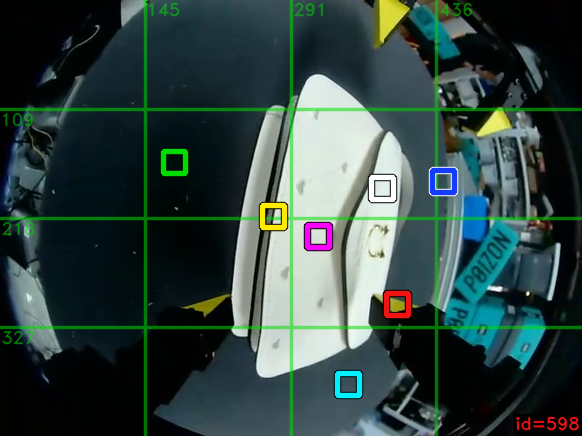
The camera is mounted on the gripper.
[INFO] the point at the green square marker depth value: 0.11 m
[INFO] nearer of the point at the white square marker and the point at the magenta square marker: the point at the magenta square marker
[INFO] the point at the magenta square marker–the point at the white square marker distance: 0.07 m
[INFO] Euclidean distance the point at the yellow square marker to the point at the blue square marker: 0.49 m
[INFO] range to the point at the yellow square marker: 0.09 m
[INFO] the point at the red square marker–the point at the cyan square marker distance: 0.29 m
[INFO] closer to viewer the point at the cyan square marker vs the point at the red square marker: the point at the red square marker
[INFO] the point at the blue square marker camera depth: 0.38 m
